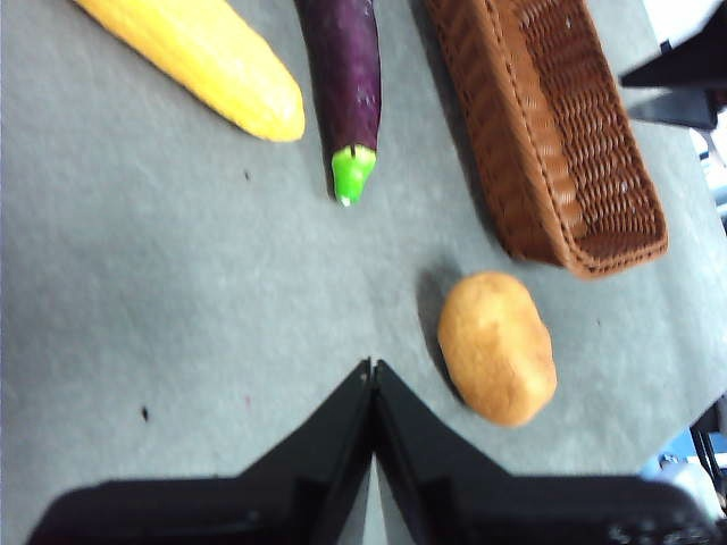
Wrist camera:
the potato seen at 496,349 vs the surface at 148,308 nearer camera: The surface at 148,308.
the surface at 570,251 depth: 33.3 centimetres.
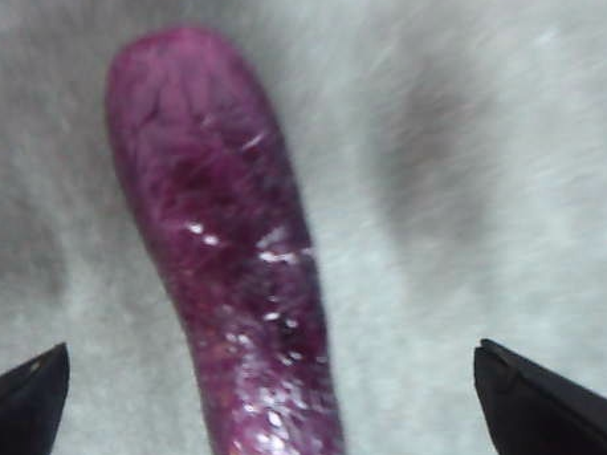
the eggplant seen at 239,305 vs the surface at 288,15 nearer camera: The eggplant seen at 239,305.
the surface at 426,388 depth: 17.5 centimetres.
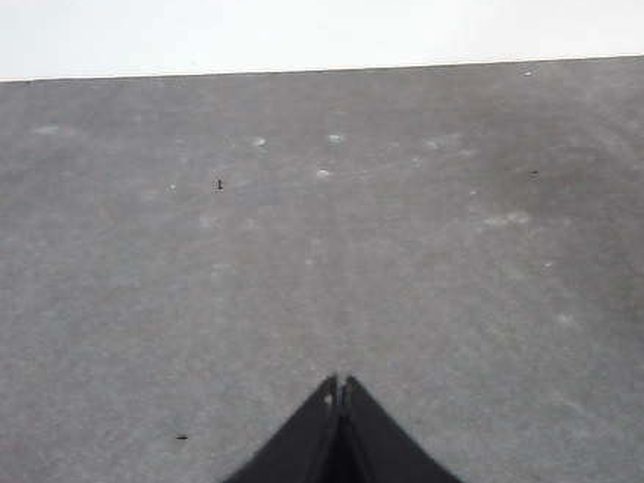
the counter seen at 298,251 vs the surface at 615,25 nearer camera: The counter seen at 298,251.
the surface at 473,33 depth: 70.8 centimetres.
